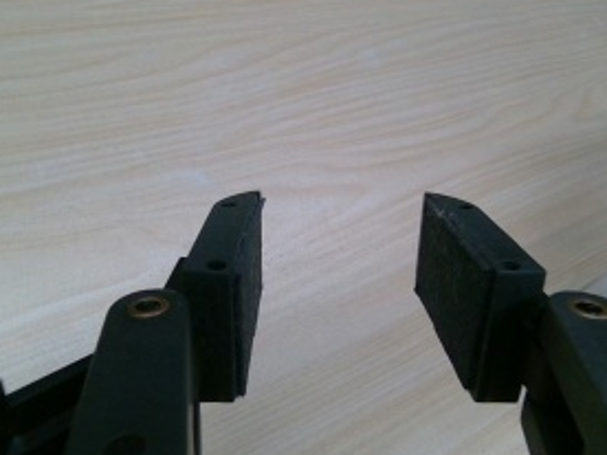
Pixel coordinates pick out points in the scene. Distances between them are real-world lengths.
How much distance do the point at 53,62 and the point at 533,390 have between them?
0.29 meters

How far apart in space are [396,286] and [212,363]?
16.4 centimetres

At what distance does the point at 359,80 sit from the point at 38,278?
8.92 inches

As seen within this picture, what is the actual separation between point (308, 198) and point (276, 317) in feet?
0.23

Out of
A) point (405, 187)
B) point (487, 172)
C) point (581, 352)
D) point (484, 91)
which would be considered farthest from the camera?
point (484, 91)

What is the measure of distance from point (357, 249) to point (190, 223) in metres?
0.08

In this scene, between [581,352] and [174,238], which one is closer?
[581,352]

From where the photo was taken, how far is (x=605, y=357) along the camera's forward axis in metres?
0.06

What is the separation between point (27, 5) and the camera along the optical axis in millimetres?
290

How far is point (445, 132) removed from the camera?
31.1cm

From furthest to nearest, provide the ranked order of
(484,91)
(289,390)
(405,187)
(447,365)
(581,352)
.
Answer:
(484,91) → (405,187) → (447,365) → (289,390) → (581,352)

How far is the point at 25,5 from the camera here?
11.42 inches

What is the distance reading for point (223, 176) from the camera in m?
0.25

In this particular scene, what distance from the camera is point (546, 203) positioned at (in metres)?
0.29

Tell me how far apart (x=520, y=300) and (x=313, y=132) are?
0.22 m

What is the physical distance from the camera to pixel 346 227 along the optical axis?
0.25 meters

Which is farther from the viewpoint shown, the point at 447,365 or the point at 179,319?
the point at 447,365

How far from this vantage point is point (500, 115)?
335mm

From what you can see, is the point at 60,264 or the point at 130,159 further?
the point at 130,159

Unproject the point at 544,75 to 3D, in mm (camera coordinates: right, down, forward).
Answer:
(193, -122, 380)

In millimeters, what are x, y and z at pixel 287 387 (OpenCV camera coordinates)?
(-7, 66, 196)

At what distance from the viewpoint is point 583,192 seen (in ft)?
1.01

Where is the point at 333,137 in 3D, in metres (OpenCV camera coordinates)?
(0.018, -0.054, 0.285)
